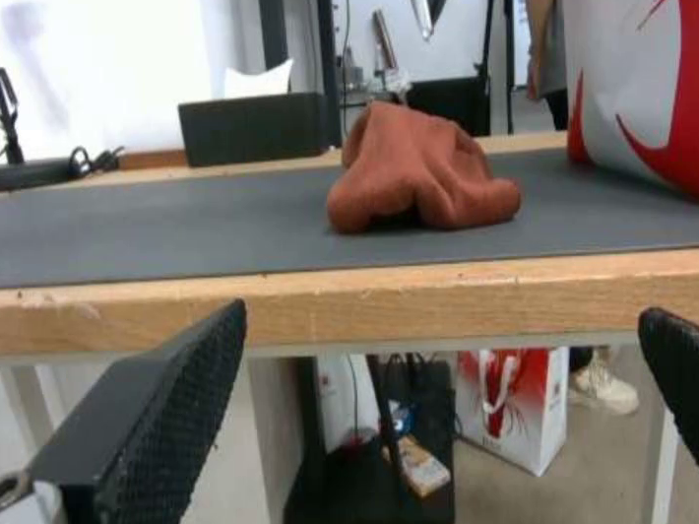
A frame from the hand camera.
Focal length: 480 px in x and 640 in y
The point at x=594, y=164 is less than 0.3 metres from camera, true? No.
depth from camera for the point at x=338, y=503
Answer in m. 1.2
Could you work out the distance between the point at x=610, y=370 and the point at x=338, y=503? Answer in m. 1.1
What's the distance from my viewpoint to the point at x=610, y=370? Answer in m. 1.6
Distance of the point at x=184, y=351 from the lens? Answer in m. 0.1
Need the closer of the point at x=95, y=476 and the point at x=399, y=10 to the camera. point at x=95, y=476
